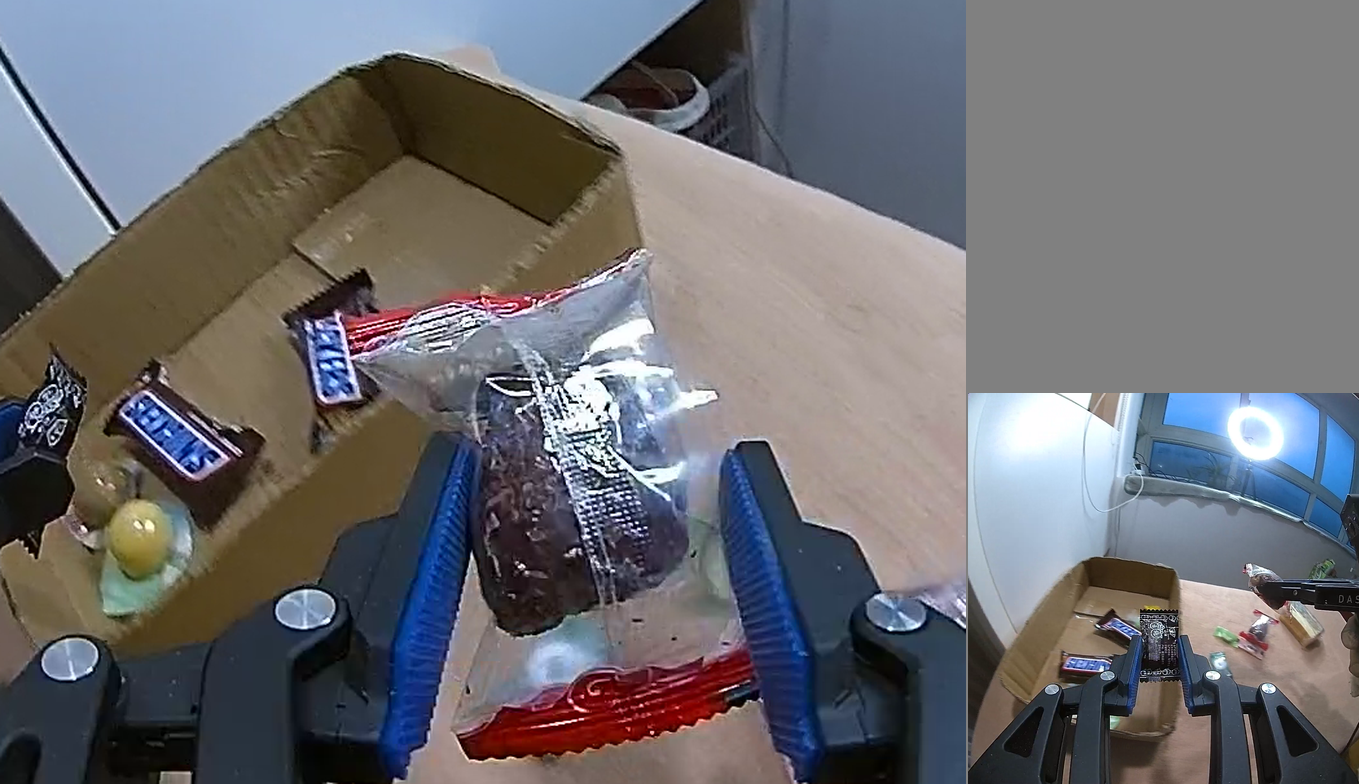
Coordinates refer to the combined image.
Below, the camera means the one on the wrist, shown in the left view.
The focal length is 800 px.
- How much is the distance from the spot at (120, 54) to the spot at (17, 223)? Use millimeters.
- 100 mm
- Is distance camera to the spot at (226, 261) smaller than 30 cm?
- nope
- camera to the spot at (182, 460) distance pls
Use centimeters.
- 28.9 cm
